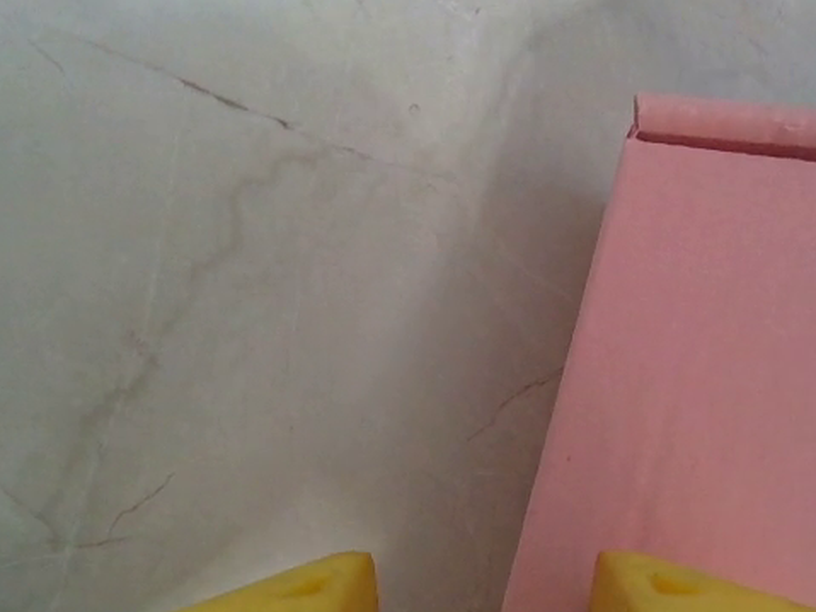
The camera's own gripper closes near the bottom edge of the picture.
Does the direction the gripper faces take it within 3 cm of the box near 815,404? No.
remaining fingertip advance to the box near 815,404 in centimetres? 1.4 cm.
